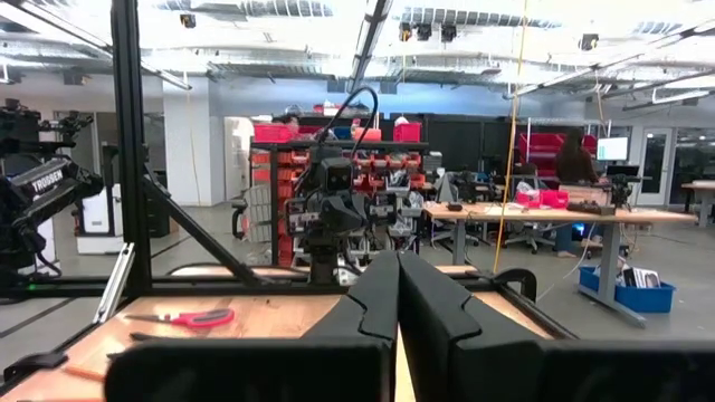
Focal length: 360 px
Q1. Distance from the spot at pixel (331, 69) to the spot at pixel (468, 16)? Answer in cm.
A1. approximately 186.1 cm

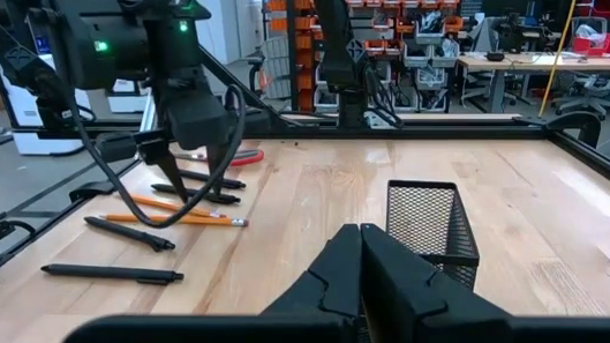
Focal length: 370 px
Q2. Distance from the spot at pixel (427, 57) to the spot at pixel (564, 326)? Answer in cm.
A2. approximately 225.8 cm

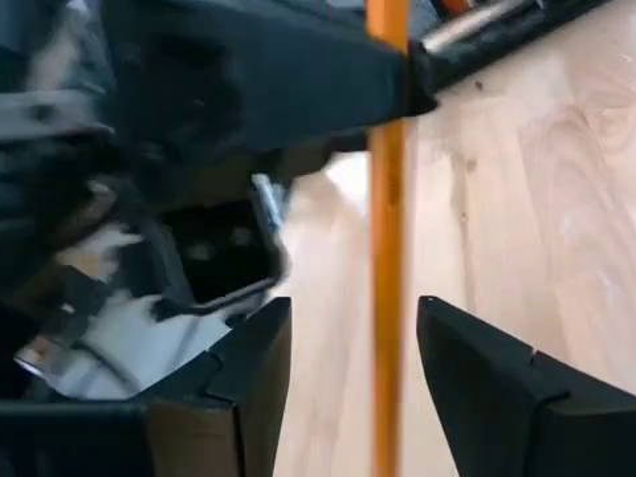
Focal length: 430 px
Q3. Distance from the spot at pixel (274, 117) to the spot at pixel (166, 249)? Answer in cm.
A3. approximately 7.9 cm

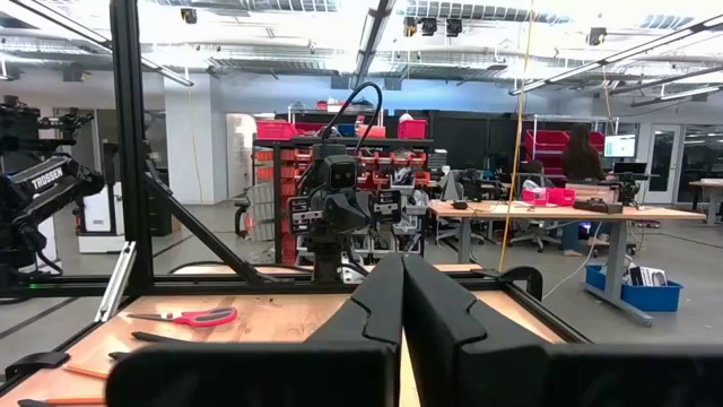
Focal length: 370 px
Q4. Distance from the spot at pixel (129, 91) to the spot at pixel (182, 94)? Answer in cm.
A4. approximately 493.0 cm

